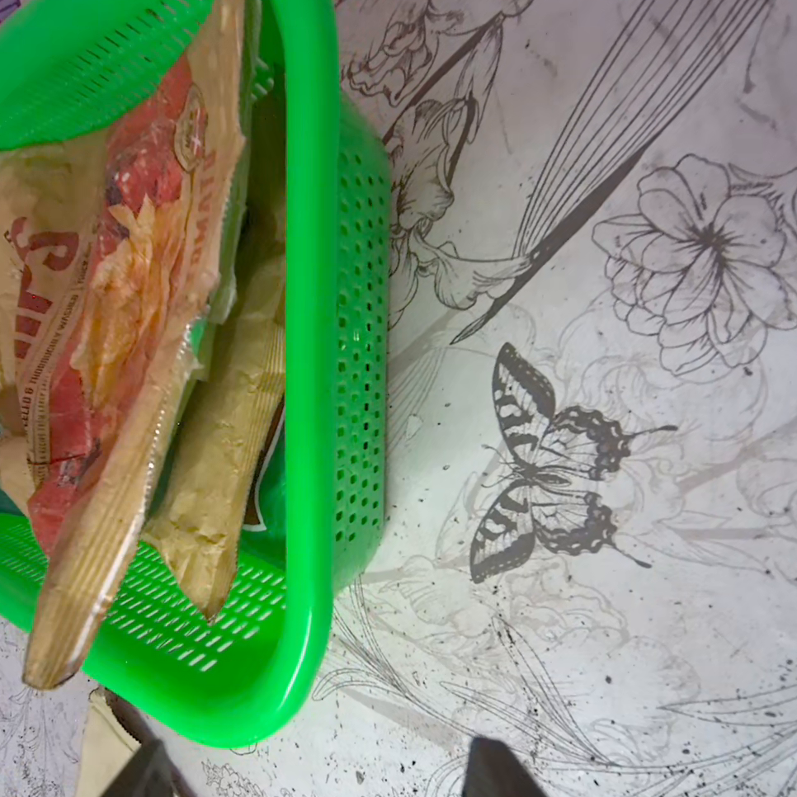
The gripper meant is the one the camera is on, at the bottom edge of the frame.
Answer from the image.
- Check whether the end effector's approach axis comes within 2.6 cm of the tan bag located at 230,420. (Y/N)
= N
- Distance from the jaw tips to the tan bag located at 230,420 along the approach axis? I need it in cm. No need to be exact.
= 16
